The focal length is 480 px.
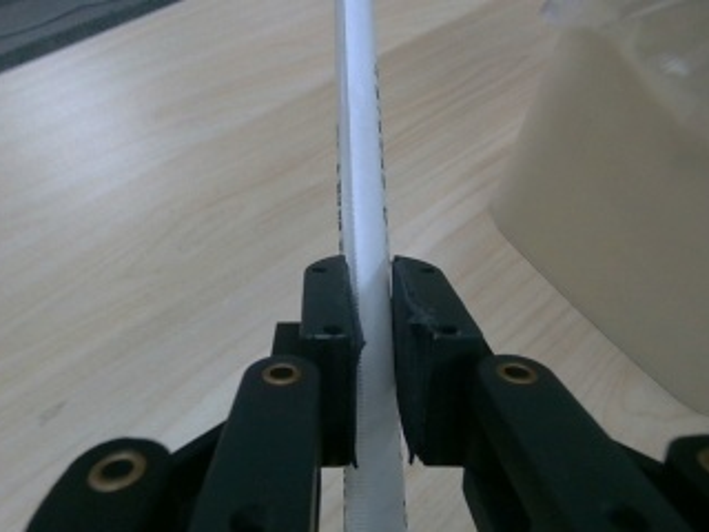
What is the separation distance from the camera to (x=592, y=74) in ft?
0.486

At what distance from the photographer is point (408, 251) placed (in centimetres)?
22.4

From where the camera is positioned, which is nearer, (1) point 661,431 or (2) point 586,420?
(2) point 586,420

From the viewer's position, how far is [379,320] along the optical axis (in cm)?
10.0

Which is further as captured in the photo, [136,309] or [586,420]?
[136,309]

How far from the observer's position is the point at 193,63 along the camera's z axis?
27.9cm

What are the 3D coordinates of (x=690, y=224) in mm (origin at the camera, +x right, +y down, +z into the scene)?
(102, -12, 150)

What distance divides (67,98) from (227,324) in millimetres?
170

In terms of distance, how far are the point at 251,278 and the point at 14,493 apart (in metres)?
0.118

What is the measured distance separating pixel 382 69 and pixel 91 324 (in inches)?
8.21

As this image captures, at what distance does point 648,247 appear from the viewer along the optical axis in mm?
167

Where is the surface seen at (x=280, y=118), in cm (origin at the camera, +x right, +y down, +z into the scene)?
(-4.1, -8.0, 26.1)

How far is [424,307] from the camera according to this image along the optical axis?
86mm

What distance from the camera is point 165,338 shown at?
197mm

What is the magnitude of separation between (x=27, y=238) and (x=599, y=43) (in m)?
0.240

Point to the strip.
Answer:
[362, 167]

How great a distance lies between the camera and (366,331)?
9.8cm

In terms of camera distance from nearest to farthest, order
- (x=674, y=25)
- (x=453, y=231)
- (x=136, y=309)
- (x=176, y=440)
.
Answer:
(x=674, y=25)
(x=176, y=440)
(x=136, y=309)
(x=453, y=231)
